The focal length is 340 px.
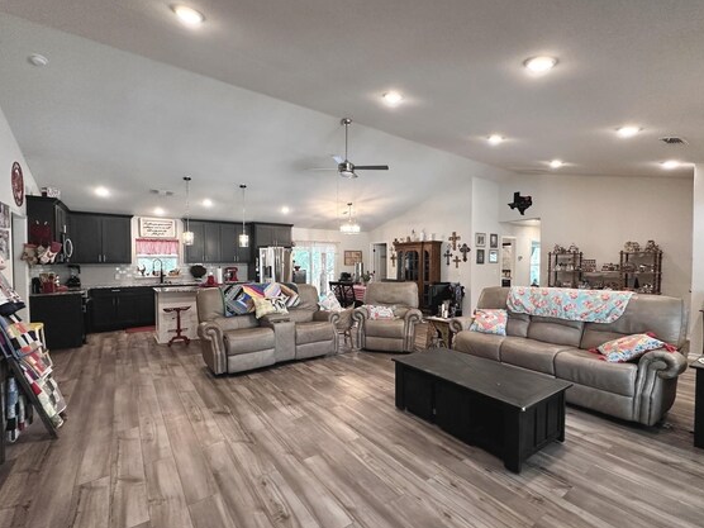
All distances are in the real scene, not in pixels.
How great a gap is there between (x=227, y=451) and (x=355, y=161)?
506 centimetres

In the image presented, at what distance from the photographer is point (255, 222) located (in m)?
8.49

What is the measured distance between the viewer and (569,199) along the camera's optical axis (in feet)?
22.7

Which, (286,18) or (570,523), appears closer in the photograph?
(570,523)

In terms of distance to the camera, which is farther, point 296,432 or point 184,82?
point 184,82

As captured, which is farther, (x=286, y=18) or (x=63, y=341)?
(x=63, y=341)

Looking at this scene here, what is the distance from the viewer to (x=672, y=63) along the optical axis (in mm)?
2134

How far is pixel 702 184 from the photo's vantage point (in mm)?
4390

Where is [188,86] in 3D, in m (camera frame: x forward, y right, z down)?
(3.79, -1.79, -1.93)

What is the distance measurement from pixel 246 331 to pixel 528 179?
670cm

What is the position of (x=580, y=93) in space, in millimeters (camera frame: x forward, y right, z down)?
(2716, 1808, -1346)

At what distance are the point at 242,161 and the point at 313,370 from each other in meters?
3.65

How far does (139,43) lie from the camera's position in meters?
2.57

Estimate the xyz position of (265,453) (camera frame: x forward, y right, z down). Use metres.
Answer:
(2.34, -0.60, 1.32)

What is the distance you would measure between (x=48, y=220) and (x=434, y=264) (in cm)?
730

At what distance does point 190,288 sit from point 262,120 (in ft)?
11.4

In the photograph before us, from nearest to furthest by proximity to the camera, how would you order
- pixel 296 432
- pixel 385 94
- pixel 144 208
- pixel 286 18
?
1. pixel 286 18
2. pixel 296 432
3. pixel 385 94
4. pixel 144 208

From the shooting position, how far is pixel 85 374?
4.02 metres

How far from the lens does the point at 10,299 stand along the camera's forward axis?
2461 millimetres

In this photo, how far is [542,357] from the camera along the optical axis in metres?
3.26

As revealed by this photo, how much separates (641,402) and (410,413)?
179 cm

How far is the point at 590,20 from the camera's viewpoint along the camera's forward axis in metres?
1.83

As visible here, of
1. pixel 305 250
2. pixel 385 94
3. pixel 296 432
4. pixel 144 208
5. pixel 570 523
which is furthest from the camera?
pixel 305 250
